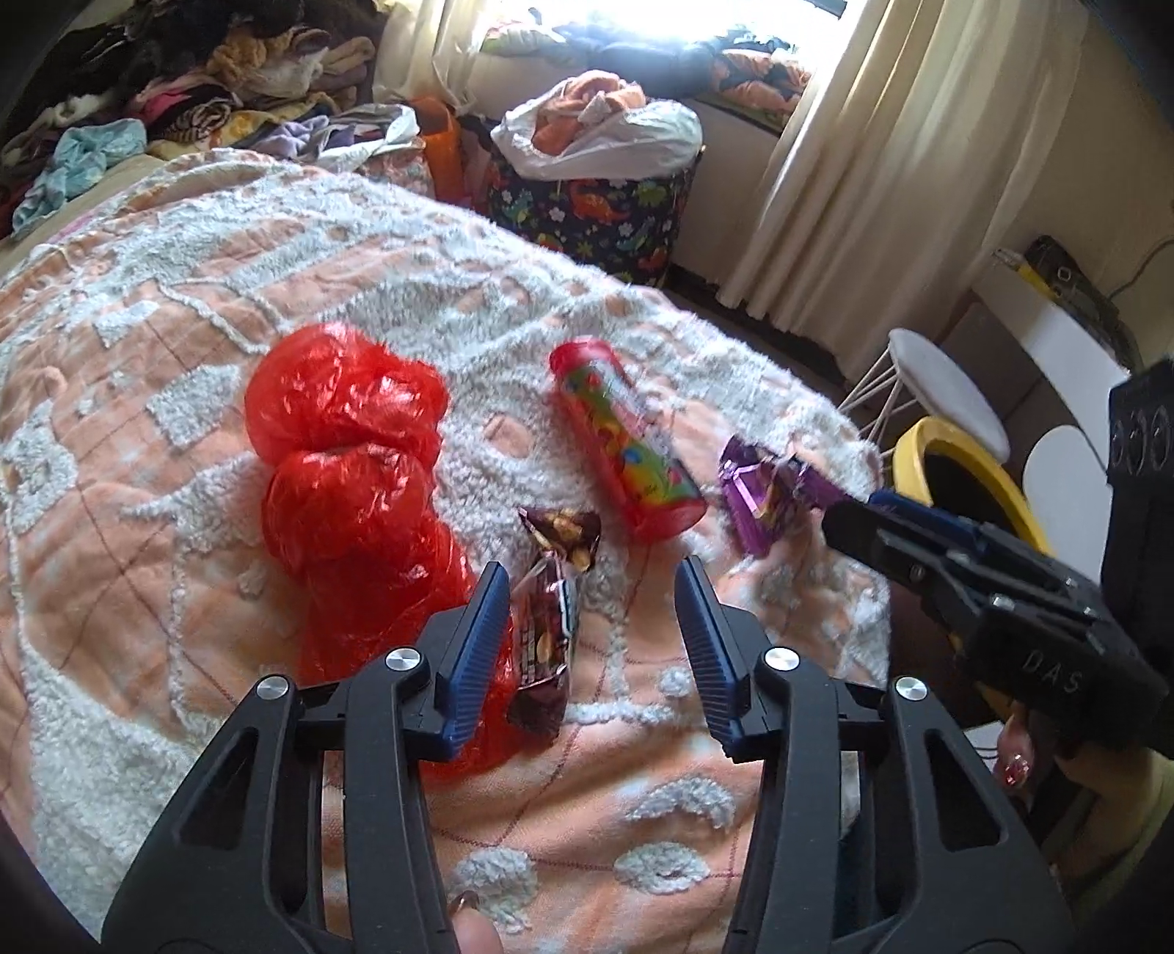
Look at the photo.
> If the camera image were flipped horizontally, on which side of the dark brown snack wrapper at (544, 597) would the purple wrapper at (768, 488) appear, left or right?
left
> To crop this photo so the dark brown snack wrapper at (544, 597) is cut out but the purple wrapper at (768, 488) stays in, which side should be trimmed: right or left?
left
